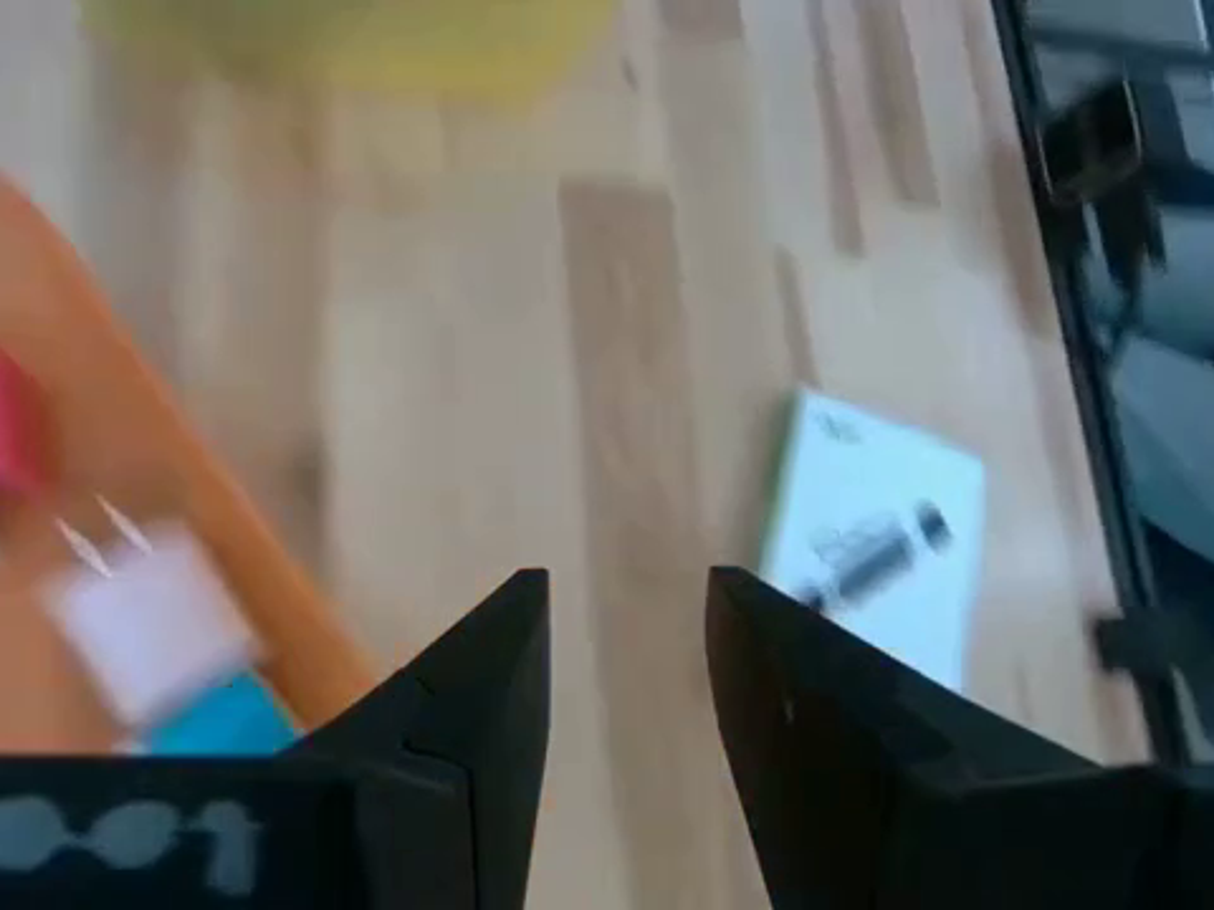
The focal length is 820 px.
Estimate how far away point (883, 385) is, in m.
0.340
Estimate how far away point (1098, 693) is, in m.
0.333
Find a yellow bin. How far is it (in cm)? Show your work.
Pixel: (469, 49)
Edges: (163, 51), (580, 51)
Size in the image = 580 − 163 = 417 px
True size ≈ 15.0 cm
Depth = focal length × true size / size in the image = 820 × 15.0 / 417 = 29.5 cm
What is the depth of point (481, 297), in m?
0.304
